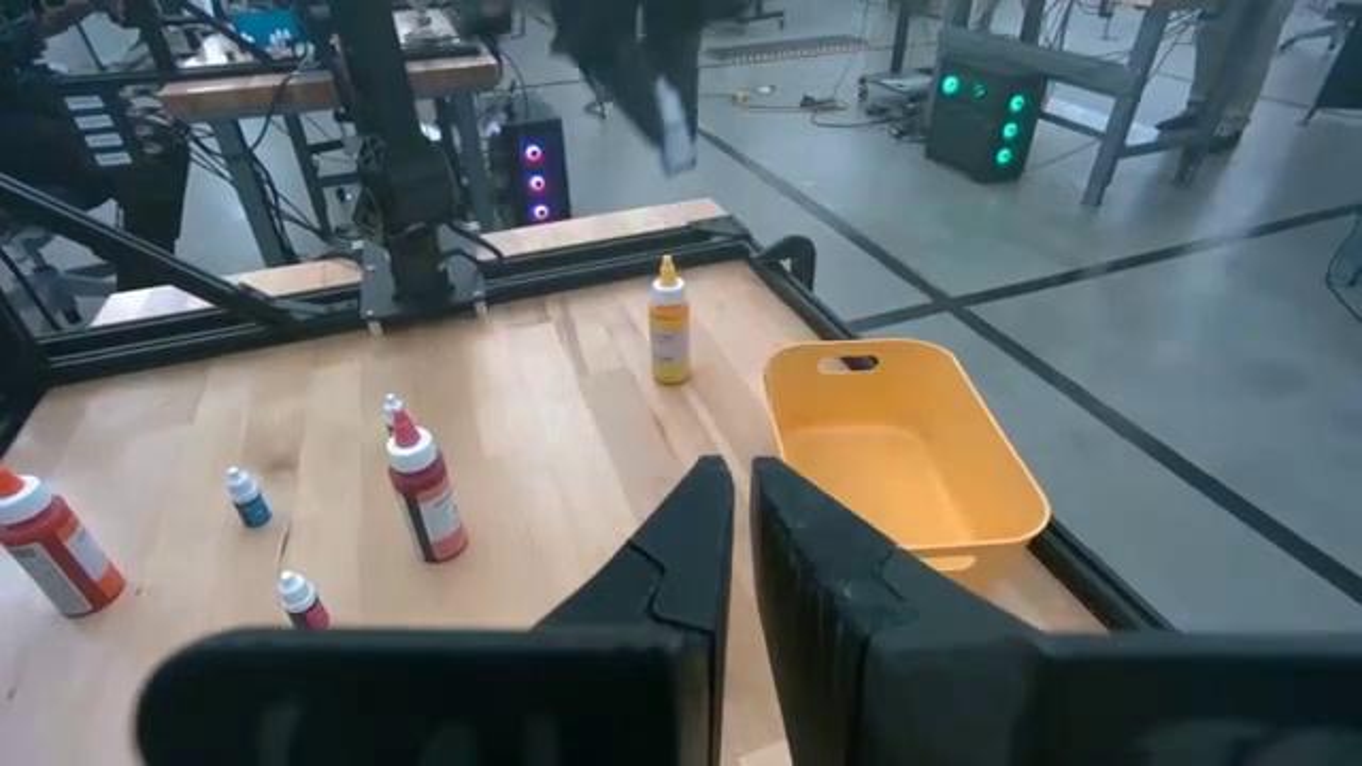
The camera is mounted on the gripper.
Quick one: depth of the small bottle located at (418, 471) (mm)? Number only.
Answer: 425
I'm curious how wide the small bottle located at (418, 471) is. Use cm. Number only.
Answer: 3.3
